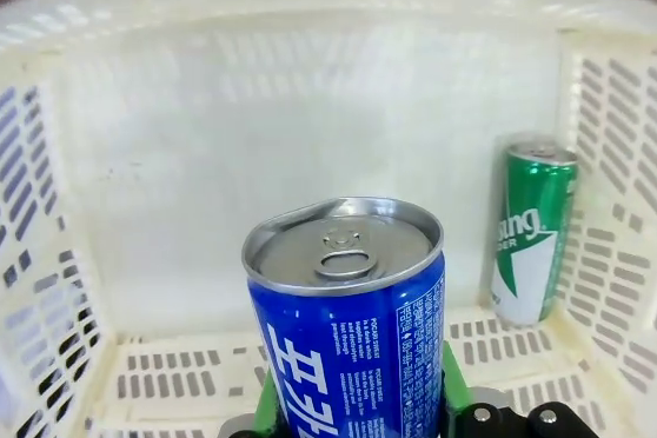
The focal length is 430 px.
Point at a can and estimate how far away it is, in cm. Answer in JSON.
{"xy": [345, 271], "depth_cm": 9.4}
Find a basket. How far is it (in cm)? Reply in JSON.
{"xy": [152, 112], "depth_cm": 25.0}
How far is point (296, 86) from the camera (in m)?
0.257
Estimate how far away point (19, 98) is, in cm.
18.5
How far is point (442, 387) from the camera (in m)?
0.117
